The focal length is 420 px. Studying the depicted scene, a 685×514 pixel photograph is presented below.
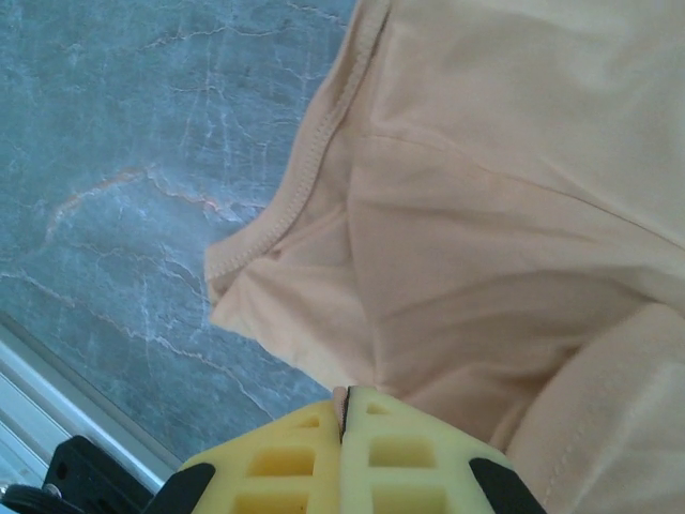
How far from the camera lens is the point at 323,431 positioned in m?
0.071

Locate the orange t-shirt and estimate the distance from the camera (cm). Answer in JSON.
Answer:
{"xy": [483, 193], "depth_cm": 13.6}

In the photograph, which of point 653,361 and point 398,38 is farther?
point 398,38

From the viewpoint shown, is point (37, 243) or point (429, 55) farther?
point (37, 243)

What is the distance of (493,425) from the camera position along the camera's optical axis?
144 mm

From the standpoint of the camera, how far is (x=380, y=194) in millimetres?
147

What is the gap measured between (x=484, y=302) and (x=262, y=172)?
3.93 inches

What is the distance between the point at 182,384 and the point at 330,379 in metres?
0.081

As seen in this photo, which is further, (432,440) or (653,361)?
(653,361)

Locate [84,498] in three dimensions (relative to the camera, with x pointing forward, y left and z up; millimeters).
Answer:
(220, 134, -127)

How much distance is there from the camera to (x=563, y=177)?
0.443ft

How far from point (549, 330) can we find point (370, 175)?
7.9cm

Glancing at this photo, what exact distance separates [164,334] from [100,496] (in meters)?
0.097

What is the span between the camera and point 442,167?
137 mm

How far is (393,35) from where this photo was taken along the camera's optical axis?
149 millimetres

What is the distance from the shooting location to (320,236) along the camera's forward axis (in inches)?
6.35

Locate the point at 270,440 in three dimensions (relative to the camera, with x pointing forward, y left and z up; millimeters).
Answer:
(68, 11, -29)

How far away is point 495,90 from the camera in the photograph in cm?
13.9
